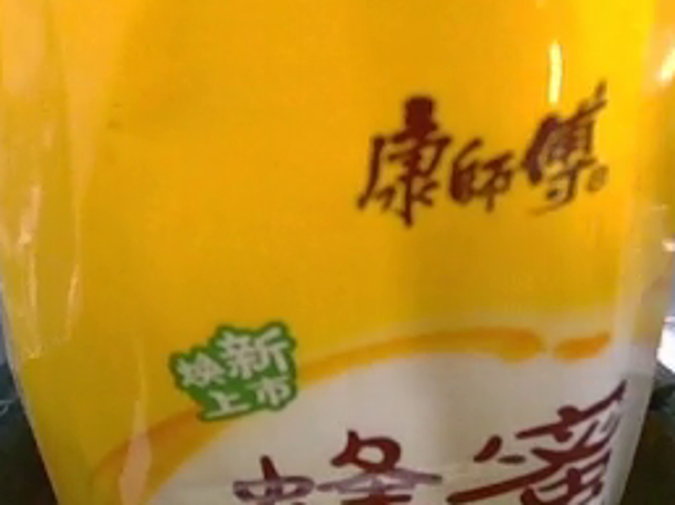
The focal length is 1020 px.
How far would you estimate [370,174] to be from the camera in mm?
67

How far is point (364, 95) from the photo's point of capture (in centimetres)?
6.4

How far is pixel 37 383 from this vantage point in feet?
0.297

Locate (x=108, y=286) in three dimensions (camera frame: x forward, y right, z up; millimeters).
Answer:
(75, -17, -2)

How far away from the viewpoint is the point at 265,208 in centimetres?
6.9

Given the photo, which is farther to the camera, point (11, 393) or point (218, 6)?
point (11, 393)

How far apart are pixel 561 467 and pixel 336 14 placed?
0.147ft

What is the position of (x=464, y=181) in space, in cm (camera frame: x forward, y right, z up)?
(6.8, 0.8, 0.5)

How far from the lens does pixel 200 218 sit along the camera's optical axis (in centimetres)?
6.9

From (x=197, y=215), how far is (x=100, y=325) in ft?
0.047

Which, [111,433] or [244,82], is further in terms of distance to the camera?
[111,433]

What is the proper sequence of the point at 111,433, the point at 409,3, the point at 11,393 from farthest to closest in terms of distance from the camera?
1. the point at 11,393
2. the point at 111,433
3. the point at 409,3

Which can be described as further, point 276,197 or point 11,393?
point 11,393

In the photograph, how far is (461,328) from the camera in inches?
2.92

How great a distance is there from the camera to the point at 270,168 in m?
0.067

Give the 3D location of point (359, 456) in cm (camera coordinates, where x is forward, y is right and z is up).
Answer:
(8.0, 0.2, -1.6)

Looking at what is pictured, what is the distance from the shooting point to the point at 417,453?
0.080m

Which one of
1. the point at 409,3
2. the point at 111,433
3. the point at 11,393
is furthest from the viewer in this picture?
the point at 11,393

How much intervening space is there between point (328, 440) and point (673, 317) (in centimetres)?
23.2

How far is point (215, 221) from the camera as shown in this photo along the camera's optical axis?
0.228 feet

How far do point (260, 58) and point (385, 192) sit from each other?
1.2 cm
